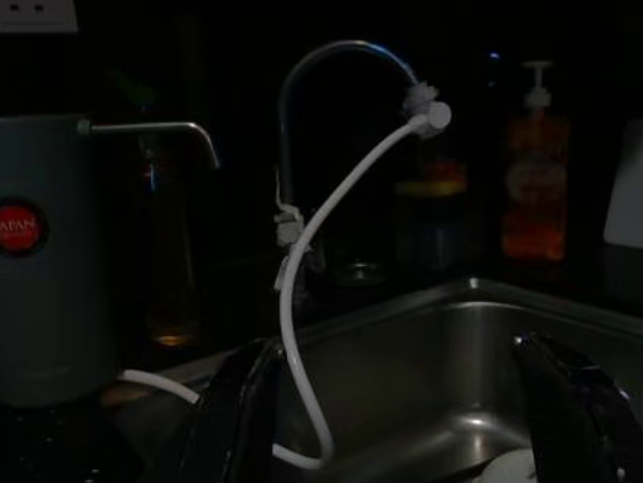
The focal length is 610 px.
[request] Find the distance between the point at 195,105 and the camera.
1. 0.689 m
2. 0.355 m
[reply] 1. 0.689 m
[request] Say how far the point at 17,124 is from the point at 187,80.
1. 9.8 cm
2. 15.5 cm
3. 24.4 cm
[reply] 3. 24.4 cm
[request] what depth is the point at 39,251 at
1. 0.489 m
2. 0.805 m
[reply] 1. 0.489 m
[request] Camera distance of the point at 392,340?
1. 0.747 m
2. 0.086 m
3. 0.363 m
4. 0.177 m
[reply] 1. 0.747 m
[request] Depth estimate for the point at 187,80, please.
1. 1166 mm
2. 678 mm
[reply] 2. 678 mm
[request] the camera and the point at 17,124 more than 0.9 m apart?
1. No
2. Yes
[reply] 1. No
